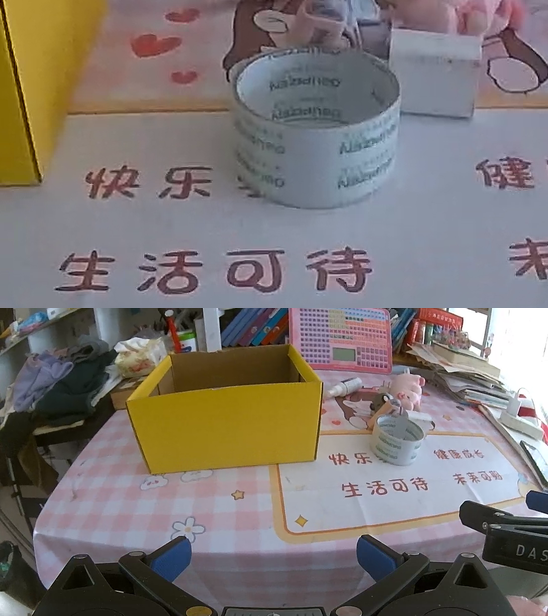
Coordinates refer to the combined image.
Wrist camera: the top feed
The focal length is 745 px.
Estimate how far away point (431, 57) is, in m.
0.397
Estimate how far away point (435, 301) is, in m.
0.304
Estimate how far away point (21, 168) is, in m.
0.357
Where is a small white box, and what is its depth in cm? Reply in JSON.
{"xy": [435, 71], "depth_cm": 40.1}
